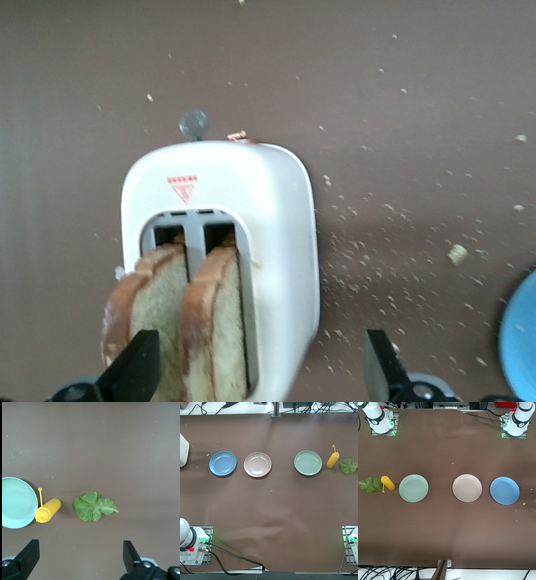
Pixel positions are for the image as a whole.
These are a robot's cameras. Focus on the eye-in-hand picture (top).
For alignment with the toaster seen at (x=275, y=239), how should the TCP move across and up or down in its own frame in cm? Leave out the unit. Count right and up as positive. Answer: [0.1, 1.8]
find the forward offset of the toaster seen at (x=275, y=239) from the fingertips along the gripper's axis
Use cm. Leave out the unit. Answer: 12.3
